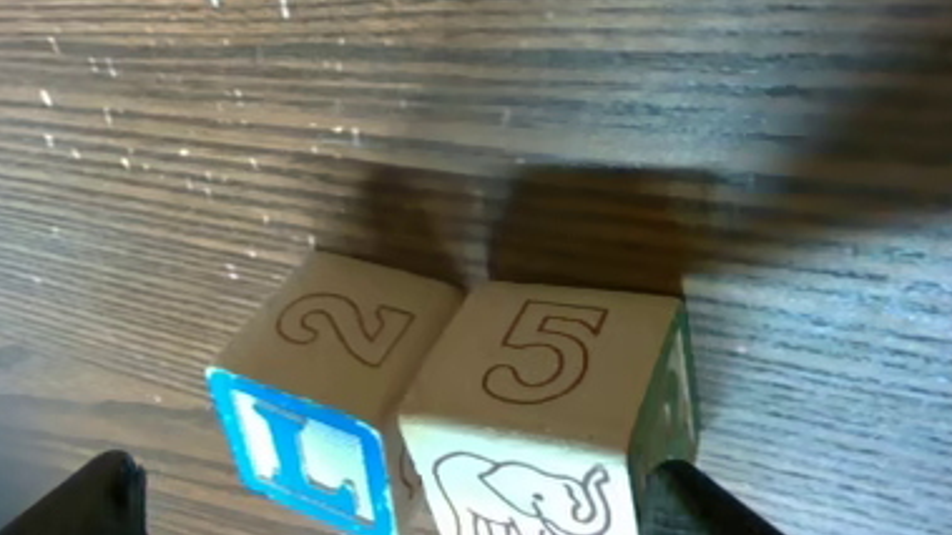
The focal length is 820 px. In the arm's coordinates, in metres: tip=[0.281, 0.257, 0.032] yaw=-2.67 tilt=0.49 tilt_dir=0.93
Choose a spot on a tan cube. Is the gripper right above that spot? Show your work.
Tan cube: pixel (553, 393)
Where the gripper would land: (459, 416)
Offset right in the image ≈ 0.010 m
Offset up in the image ≈ 0.004 m
Image right, in the arm's axes = (cos(yaw), sin(yaw)) = (cos(-2.67), sin(-2.67)) = (-0.891, -0.454)
Image up, in the arm's axes = (-sin(yaw), cos(yaw)) = (0.454, -0.891)
Move = offset right × image right + offset up × image up = 0.010 × (-0.891, -0.454) + 0.004 × (0.454, -0.891) = (-0.007, -0.008) m
Target = tip + move = (0.281, 0.257) + (-0.007, -0.008) = (0.274, 0.249) m
Distance to move = √((-0.007)² + (-0.008)²) = 0.011 m
Lined up (within 0.02 m)? 0.011 < 0.02, so yes
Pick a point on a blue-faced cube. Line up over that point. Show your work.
Blue-faced cube: pixel (317, 365)
Where the gripper would land: (459, 416)
Offset right in the image ≈ -0.025 m
Offset up in the image ≈ -0.007 m (as if seen from straight overhead; perspective puts the point's pixel above the landing spot)
Image right, in the arm's axes = (cos(yaw), sin(yaw)) = (cos(-2.67), sin(-2.67)) = (-0.891, -0.454)
Image up, in the arm's axes = (-sin(yaw), cos(yaw)) = (0.454, -0.891)
Move = offset right × image right + offset up × image up = -0.025 × (-0.891, -0.454) + (-0.007) × (0.454, -0.891) = (0.019, 0.018) m
Target = tip + move = (0.281, 0.257) + (0.019, 0.018) = (0.300, 0.275) m
Distance to move = √(0.019² + 0.018²) = 0.026 m
Lined up to begin with (within 0.02 m)? 0.026 ≥ 0.02, so no
